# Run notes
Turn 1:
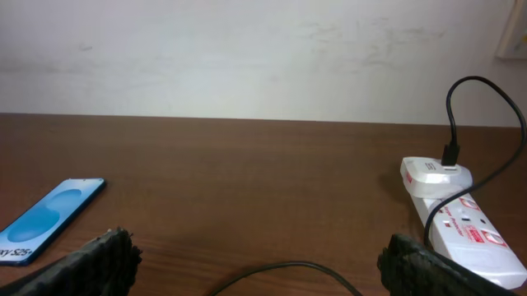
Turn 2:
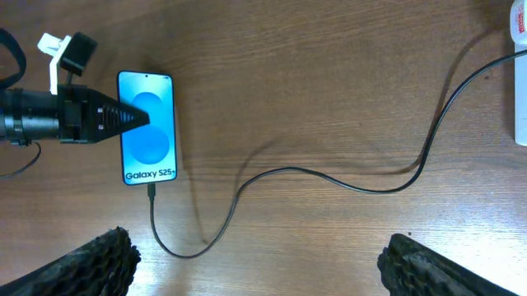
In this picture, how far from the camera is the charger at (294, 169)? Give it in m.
That's 0.370 m.

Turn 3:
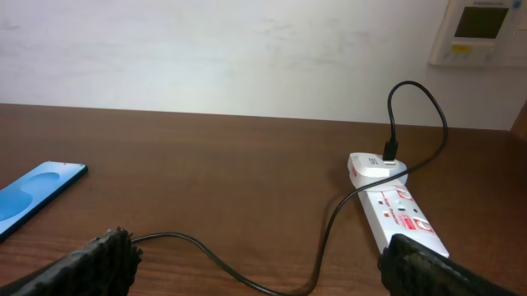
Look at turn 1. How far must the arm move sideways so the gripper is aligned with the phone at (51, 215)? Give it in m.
Something like 0.289 m left.

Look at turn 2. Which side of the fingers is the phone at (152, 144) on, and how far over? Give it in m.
Around 0.158 m left.

